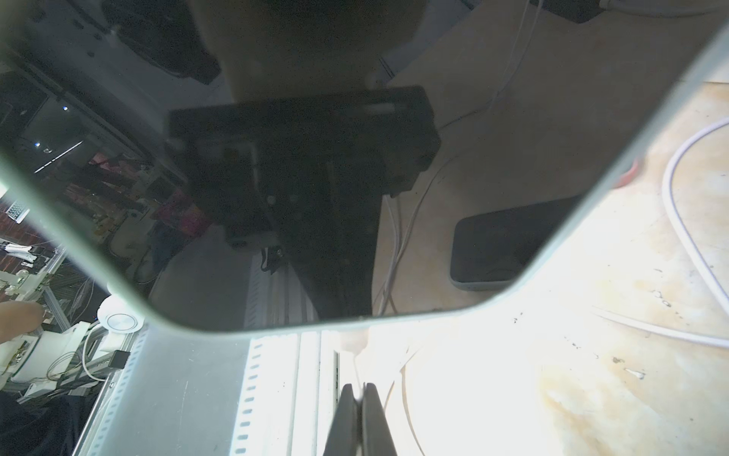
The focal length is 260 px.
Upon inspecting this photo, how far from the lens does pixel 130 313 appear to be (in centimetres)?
50.9

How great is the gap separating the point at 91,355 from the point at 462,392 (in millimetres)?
851

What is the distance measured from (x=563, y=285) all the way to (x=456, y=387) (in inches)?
4.02

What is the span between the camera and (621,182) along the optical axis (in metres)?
0.190

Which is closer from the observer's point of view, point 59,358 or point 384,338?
point 384,338

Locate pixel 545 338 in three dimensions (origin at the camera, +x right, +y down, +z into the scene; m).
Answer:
(0.126, 0.062, 0.173)

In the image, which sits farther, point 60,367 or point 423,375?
point 60,367

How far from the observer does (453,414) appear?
181 millimetres

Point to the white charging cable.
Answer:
(357, 369)

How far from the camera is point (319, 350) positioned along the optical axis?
26.4 centimetres

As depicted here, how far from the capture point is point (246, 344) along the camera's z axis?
331mm

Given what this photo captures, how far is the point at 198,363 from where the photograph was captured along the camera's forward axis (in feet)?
1.223

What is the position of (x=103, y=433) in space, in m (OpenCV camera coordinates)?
(-0.434, 0.302, 0.429)

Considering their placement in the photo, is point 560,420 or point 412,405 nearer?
point 560,420

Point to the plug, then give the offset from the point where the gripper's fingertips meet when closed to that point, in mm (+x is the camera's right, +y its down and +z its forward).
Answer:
(352, 343), offset (-8, 43, 153)

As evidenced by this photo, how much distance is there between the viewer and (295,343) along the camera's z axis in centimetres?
28.5

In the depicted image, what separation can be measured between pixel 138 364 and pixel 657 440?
670 mm

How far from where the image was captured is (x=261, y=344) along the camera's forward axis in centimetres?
31.4

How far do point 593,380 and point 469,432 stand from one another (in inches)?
3.17
